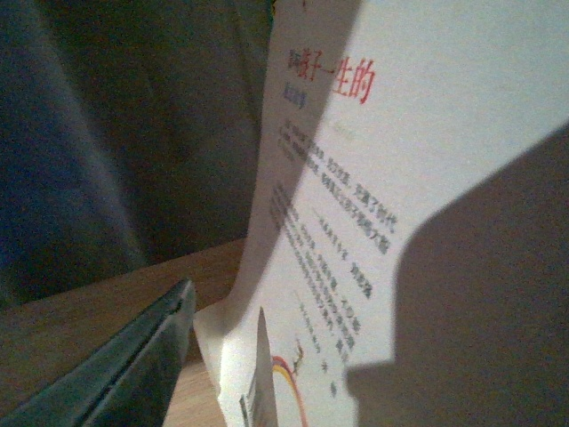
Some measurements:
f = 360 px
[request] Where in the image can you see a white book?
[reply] x=391, y=178
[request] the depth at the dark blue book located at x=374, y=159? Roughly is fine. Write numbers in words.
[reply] no dark blue book in this image
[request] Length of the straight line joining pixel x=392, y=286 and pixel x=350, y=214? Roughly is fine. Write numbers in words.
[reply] two centimetres
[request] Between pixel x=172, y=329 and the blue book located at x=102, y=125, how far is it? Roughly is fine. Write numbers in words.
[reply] blue book not found
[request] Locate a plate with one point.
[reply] not in frame
